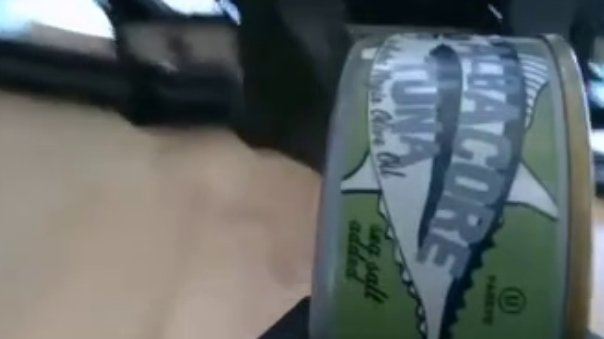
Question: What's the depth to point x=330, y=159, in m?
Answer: 0.081 metres.

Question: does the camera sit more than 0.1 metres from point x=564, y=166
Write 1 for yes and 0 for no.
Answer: 0

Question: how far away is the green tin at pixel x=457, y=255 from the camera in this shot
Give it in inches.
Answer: 2.8 inches.

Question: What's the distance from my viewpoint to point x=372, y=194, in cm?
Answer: 7.6 centimetres.

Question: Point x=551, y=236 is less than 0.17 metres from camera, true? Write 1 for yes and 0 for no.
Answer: 1

